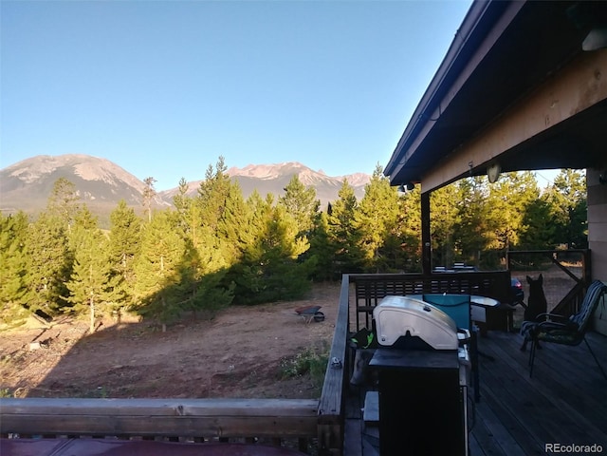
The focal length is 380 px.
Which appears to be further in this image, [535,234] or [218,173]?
[218,173]

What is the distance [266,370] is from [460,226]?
12.9 m

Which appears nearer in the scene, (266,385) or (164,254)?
(266,385)

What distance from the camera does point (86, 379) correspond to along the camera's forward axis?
358 inches

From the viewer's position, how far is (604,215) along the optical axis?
4.65 metres

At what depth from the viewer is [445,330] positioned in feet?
5.90

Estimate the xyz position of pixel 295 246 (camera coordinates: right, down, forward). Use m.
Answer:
(-0.39, 0.89, 18.17)

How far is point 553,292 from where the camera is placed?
509 inches

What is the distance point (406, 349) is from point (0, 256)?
51.0ft

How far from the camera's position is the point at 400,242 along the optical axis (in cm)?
1856

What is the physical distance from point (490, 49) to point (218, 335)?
12.0 m

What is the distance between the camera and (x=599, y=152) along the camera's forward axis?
14.8ft

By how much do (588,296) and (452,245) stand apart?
568 inches

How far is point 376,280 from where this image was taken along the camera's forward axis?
559 cm

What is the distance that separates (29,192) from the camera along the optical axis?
78.2 meters

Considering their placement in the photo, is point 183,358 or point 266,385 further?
point 183,358

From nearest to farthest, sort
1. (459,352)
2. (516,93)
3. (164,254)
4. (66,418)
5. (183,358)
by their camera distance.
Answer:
(66,418)
(459,352)
(516,93)
(183,358)
(164,254)

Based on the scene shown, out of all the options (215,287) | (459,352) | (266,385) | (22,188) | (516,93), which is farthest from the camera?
(22,188)

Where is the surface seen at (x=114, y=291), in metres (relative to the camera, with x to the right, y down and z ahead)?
(-7.37, 2.46, 14.66)

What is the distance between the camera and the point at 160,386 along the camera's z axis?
7891 millimetres

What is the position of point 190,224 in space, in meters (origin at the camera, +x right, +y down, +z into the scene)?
(-5.03, -0.15, 16.70)

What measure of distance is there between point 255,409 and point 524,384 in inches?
111

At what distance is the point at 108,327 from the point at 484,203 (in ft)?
56.3
